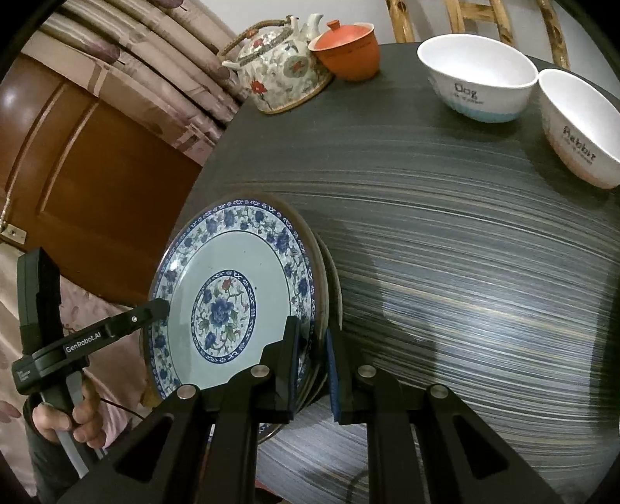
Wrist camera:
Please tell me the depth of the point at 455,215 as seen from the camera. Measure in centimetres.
15.3
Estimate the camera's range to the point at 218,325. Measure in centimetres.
16.5
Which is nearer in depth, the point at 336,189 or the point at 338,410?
point at 338,410
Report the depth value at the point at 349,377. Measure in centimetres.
7.1
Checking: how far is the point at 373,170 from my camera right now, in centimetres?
20.0
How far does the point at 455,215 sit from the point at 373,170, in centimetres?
8.2
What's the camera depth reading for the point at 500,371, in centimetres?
10.3
